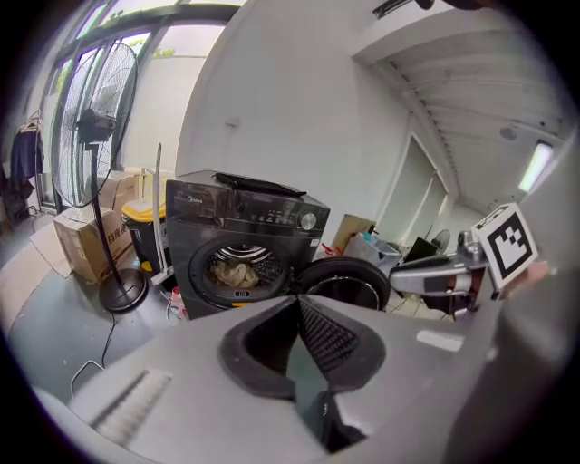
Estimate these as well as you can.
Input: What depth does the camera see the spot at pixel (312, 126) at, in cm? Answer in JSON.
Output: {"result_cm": 97.3}
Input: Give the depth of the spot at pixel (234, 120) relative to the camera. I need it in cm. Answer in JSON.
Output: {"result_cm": 79.2}
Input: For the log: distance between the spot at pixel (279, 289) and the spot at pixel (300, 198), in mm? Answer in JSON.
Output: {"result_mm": 452}
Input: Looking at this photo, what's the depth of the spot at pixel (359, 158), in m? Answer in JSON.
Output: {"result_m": 1.236}
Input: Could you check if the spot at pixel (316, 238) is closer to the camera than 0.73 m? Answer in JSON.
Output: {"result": true}
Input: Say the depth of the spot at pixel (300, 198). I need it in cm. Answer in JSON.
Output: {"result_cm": 51.2}
